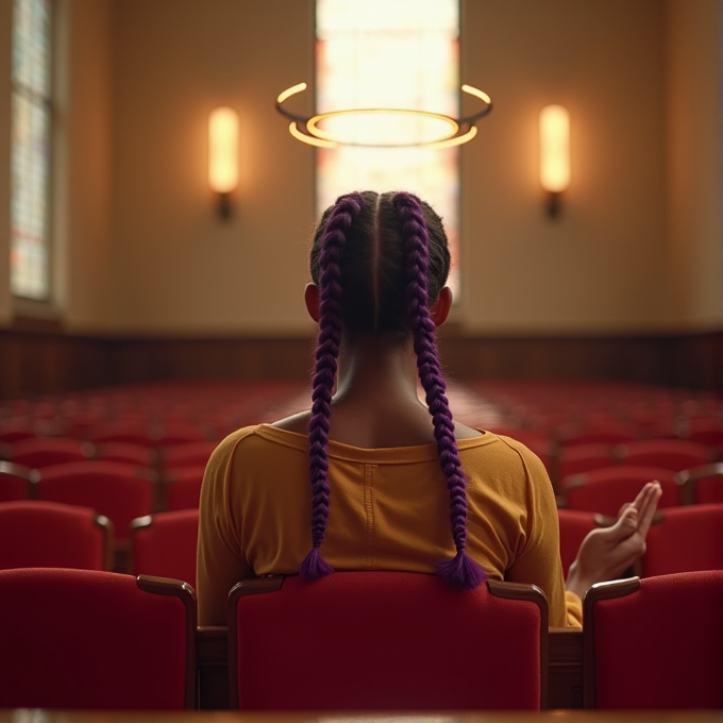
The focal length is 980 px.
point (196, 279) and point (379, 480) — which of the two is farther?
point (196, 279)

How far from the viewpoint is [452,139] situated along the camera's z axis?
3.08m

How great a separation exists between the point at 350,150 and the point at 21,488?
13.7 meters

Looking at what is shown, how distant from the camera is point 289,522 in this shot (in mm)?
1514

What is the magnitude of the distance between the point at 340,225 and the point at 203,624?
27.0 inches

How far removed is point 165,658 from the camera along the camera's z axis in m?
1.48

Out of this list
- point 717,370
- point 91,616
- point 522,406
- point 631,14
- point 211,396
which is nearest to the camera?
point 91,616

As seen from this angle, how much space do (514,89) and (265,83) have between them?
4036 mm

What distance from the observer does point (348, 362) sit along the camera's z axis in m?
1.60

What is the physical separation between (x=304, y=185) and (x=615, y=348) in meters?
5.79

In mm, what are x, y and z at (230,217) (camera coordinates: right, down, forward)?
(-2163, -2373, 16203)

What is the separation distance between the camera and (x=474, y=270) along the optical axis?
52.9ft

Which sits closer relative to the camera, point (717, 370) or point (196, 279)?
point (717, 370)

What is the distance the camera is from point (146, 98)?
53.0 feet

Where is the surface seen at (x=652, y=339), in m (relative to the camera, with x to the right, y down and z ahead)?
(4.82, -0.36, 16.30)

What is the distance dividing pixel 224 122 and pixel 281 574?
15160 millimetres

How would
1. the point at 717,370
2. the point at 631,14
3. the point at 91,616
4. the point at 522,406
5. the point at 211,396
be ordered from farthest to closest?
the point at 631,14
the point at 717,370
the point at 211,396
the point at 522,406
the point at 91,616

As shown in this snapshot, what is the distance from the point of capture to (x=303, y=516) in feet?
4.97

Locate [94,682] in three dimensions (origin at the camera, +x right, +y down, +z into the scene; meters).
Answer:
(-0.40, 0.48, 1.48)

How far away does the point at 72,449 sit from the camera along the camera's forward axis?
4.72 m

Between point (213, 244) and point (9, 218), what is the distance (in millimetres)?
4425

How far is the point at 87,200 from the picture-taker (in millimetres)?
15148

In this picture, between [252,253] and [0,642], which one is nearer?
[0,642]
